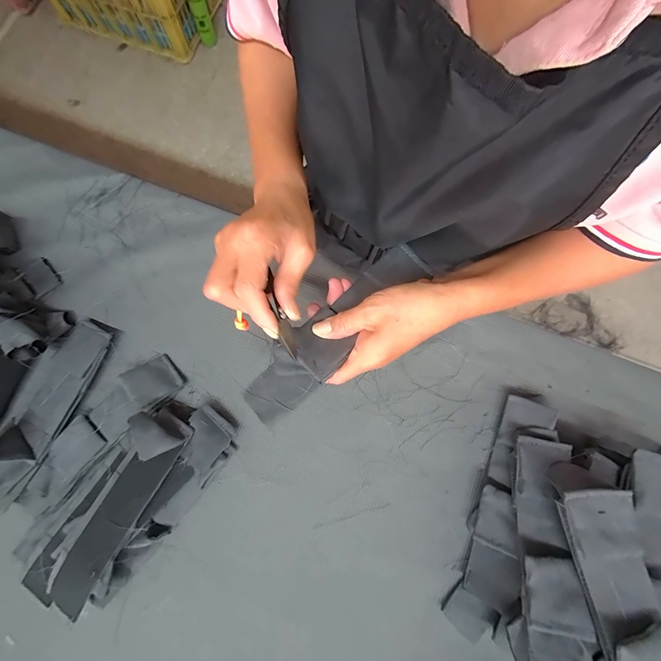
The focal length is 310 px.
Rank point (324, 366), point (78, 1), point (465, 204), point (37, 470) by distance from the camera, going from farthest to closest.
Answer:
point (78, 1) > point (37, 470) > point (324, 366) > point (465, 204)

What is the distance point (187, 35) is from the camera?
133.1cm

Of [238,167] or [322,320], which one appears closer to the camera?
[322,320]

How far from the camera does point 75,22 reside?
133.8cm

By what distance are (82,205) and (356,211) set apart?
35.4cm

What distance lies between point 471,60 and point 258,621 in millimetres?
573

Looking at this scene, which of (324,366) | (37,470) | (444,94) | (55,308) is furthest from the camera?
(55,308)

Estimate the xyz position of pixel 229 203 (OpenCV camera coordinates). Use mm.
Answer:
(-433, -541, 1331)

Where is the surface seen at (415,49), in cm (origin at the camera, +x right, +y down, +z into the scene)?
(3.6, -11.9, 13.2)

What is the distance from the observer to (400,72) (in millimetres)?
145

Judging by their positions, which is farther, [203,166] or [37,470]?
[203,166]

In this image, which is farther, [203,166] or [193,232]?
[203,166]

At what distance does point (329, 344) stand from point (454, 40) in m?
0.188

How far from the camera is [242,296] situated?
20.9cm

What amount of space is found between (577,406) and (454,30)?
1.277 ft

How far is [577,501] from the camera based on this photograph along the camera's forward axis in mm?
244

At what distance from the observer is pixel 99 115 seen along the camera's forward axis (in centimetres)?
133.4

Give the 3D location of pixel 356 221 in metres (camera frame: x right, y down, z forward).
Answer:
(0.025, -0.103, 0.296)

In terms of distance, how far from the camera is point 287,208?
23.5 centimetres

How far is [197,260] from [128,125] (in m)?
1.373

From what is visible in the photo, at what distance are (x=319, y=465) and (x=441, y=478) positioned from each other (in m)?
0.132

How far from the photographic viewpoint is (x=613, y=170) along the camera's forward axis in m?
0.158

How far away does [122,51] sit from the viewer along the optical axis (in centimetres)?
139.0
